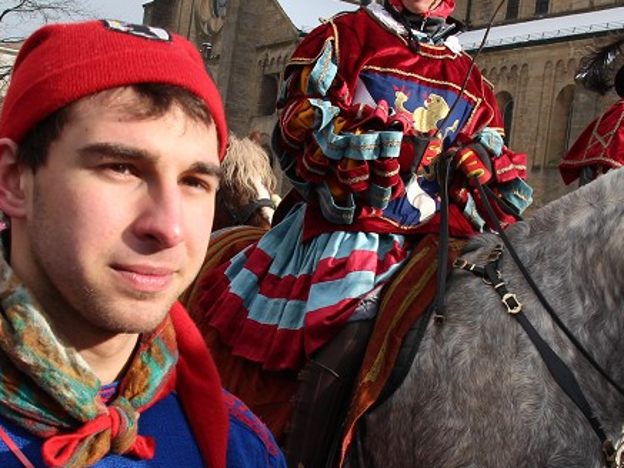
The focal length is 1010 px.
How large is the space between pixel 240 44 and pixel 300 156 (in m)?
38.7

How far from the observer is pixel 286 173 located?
400 centimetres

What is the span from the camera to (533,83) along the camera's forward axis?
34.3 meters

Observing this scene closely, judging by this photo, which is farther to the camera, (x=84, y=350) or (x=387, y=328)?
(x=387, y=328)

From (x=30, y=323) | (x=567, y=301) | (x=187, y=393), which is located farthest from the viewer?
(x=567, y=301)

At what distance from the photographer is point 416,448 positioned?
11.3ft

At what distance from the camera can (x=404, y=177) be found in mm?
4046

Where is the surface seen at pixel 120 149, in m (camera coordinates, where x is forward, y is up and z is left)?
(1.31, 0.11, 0.25)

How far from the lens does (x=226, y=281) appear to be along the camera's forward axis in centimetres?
428

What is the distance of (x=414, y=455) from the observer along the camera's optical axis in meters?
3.46

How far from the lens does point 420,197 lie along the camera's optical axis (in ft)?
13.4

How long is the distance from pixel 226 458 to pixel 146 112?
565mm

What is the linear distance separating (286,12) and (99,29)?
40.3 metres

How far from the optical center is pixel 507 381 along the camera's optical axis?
3.37 meters

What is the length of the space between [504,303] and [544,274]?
21 cm

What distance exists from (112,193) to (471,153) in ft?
8.69

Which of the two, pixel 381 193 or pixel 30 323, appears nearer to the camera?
pixel 30 323

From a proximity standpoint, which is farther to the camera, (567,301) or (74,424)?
(567,301)

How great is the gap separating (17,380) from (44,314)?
92 mm

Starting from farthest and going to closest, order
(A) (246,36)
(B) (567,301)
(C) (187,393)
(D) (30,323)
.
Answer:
(A) (246,36), (B) (567,301), (C) (187,393), (D) (30,323)

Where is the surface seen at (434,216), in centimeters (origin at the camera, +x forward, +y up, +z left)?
(402, 7, -49)

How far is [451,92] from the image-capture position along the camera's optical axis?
13.3 feet

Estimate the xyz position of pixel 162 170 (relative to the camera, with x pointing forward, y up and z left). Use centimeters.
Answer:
(134, 8, 20)
